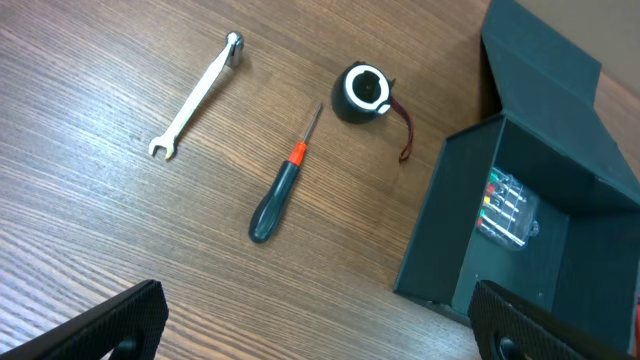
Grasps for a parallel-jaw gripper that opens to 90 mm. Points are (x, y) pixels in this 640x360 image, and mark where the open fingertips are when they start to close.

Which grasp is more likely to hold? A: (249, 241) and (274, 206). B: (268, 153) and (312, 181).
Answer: B

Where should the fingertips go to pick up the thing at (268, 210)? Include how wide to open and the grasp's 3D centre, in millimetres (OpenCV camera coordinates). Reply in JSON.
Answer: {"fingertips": [[259, 181], [298, 202]], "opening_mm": 40, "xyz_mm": [-37, 10, 296]}

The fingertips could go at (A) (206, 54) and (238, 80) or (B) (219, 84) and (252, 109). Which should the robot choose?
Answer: A

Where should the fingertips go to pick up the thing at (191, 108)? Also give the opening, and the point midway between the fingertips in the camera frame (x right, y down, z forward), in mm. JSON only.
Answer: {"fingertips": [[182, 86], [214, 106]], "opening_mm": 32, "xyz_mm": [-109, -75, 290]}

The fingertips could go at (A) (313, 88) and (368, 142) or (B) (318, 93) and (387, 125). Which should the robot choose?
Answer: B

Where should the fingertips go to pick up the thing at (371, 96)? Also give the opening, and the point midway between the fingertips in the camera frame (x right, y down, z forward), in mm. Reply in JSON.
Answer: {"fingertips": [[330, 72], [383, 126]], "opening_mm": 76, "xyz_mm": [37, -82, 331]}

